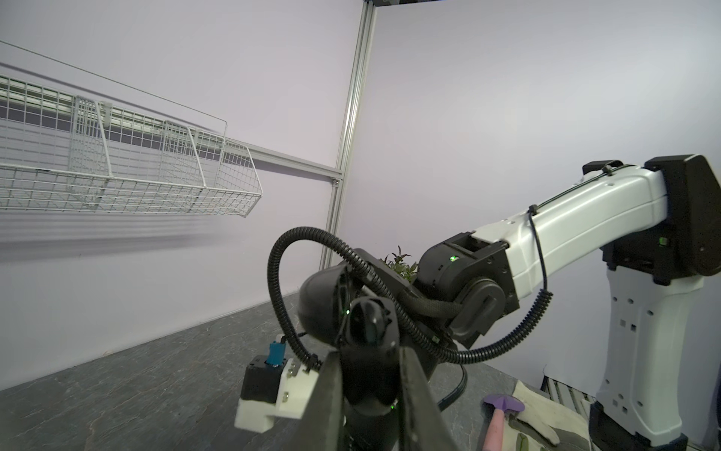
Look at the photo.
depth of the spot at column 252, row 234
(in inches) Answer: Its depth is about 26.8 in.
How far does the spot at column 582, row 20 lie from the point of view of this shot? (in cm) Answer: 60.9 cm.
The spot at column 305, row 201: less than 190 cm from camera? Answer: Yes.
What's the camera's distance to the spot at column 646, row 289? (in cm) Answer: Roughly 28.2 cm.
